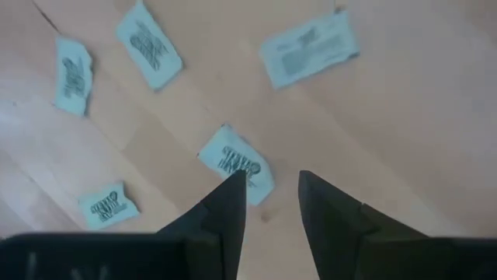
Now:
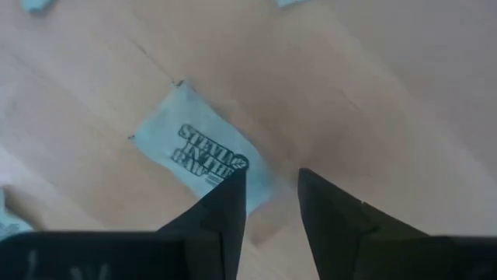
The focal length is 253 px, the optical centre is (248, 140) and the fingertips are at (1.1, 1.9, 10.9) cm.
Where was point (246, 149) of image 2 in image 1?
[259, 160]
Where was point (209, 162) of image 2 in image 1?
[239, 167]
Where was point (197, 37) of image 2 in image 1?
[234, 102]
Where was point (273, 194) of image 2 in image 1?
[276, 187]
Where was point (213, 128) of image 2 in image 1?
[241, 148]
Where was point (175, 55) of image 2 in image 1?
[222, 111]
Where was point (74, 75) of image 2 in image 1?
[170, 121]
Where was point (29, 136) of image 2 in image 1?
[140, 153]
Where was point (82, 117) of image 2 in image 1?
[171, 143]
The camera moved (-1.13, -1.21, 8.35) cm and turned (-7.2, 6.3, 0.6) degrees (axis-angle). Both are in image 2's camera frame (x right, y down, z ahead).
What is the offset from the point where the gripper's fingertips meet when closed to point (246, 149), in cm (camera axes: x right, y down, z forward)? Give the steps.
Match in image 1: (259, 160)
Lens distortion: small
With the camera's turn undone = (259, 160) rotated by (7.2, -6.3, -0.6) degrees = (231, 128)
Disparity in y = 128 - 149 = -21 px
Pixels from centre = 128 - 140 = -12 px
Depth = (focal length * move down - pixels from centre * move ahead) / disparity = (253 * (-1.21) - (-12) * 8.35) / (-21) = (-306.13 - (-100.2)) / (-21) = -205.93 / (-21) = 9.8 cm
Right of the camera = (x - centre x) * depth / focal length = (246 - 248) * 9.8 / 253 = -0.1 cm
Down from the camera = (y - centre y) * depth / focal length = (149 - 140) * 9.8 / 253 = 0.3 cm
From the fingertips = (right, down, depth) - fingertips = (-0.1, 0.3, 9.8) - (1.1, 1.9, 10.9) = (-1.2, -1.6, -1.1) cm
Between the fingers? maybe
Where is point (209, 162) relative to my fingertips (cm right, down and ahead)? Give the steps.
Match in image 1: (239, 167)
Lens distortion: small, but the parallax is too slight for a reliable depth
Depth: about 10.7 cm
Right of the camera = (x - centre x) * depth / focal length = (209 - 248) * 10.7 / 253 = -1.6 cm
Down from the camera = (y - centre y) * depth / focal length = (162 - 140) * 10.7 / 253 = 0.9 cm
From the fingertips = (right, down, depth) - fingertips = (-1.6, 0.9, 10.7) - (1.1, 1.9, 10.9) = (-2.7, -1.0, -0.2) cm
Between the fingers? maybe
